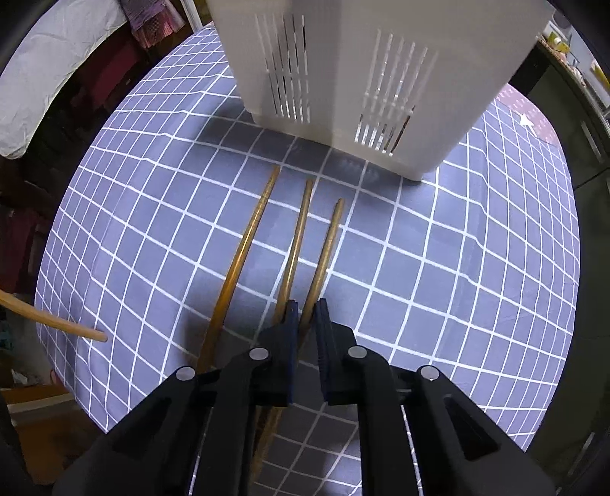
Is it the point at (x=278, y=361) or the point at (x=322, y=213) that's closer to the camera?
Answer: the point at (x=278, y=361)
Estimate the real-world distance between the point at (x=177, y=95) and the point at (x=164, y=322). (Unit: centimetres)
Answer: 20.7 centimeters
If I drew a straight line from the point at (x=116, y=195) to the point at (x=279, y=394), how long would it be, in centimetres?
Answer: 19.7 centimeters
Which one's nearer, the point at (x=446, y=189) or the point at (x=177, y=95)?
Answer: the point at (x=446, y=189)
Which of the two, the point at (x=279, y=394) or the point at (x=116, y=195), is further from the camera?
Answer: the point at (x=116, y=195)
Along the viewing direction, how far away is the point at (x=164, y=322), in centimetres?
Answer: 12.6 centimeters
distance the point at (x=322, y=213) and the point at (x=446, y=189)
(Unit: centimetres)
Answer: 8.9 centimeters
